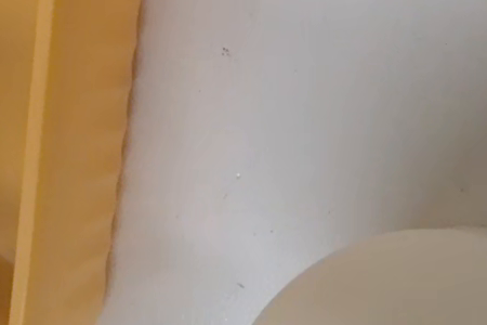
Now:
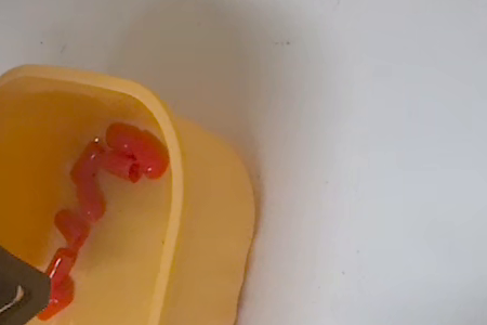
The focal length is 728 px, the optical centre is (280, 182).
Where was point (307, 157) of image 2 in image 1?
out of view
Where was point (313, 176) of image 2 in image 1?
out of view
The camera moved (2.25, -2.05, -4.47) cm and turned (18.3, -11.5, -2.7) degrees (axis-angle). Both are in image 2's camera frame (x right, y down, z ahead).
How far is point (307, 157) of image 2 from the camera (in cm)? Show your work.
In image 1: out of view, so can't triangulate
Depth by eye: about 32.6 cm
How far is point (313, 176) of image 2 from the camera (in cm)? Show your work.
In image 1: out of view, so can't triangulate
Depth by eye: about 32.3 cm
